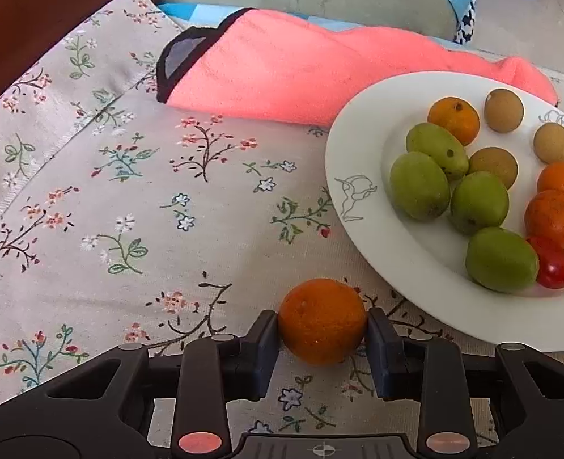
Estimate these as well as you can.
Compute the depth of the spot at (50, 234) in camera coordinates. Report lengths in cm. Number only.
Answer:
20.4
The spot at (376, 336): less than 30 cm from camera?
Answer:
Yes.
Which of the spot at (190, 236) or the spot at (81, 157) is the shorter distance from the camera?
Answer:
spot at (190, 236)
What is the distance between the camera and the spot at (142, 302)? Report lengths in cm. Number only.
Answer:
18.1
